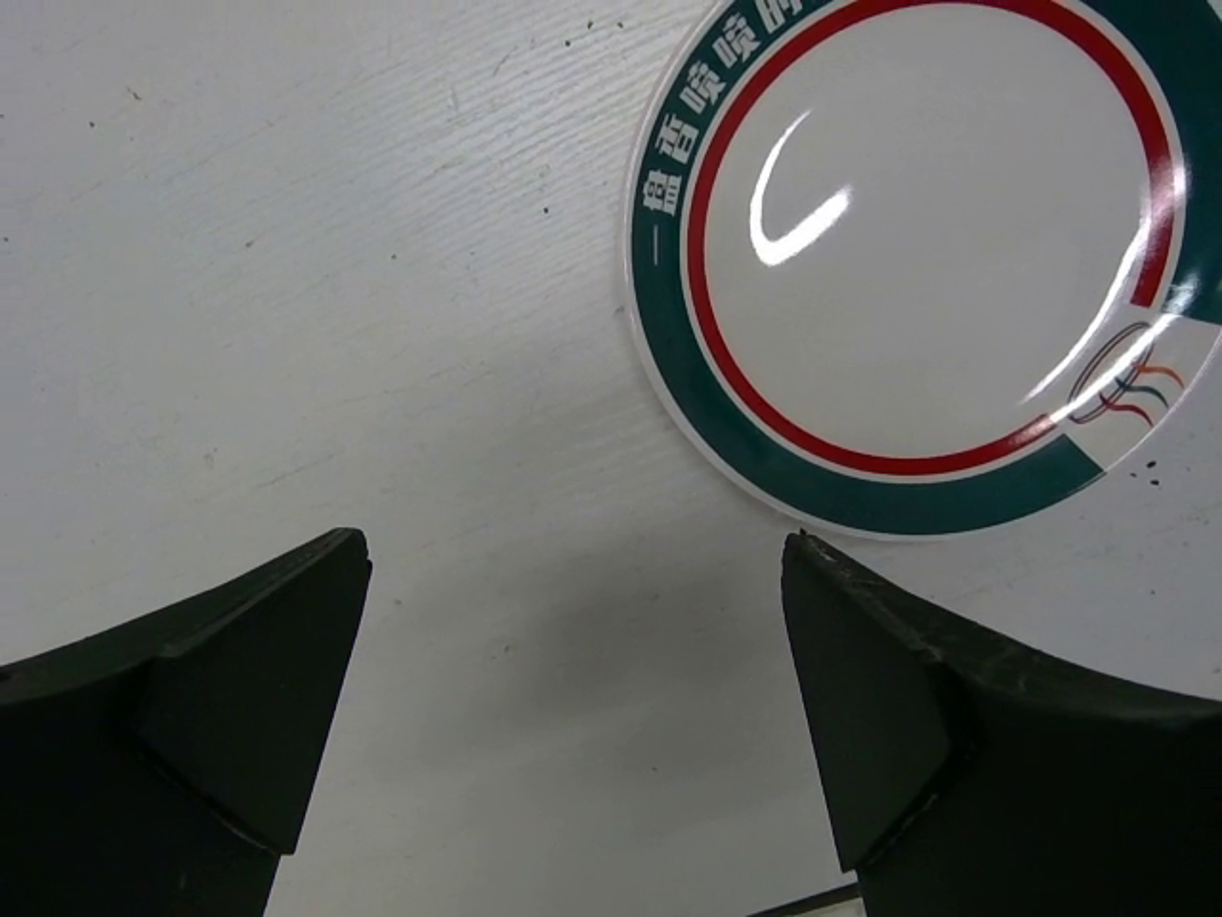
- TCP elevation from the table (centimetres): 10
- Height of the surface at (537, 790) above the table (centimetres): 0
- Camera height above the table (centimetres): 25
